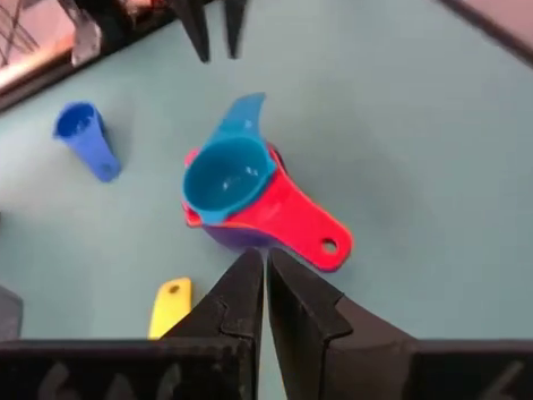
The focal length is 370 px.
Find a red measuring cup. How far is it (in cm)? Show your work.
Location: (284, 214)
Edge pixels: (259, 197), (345, 257)
Size in the image = √((345 - 259)² + (257 - 197)²) = 105 px
True size ≈ 6.7 cm
Depth = focal length · true size / size in the image = 370 · 6.7 / 105 = 23.6 cm
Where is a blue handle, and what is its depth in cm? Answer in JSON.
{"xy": [80, 124], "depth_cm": 46.9}
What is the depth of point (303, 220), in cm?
23.3
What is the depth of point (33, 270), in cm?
38.1
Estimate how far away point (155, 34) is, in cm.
55.0
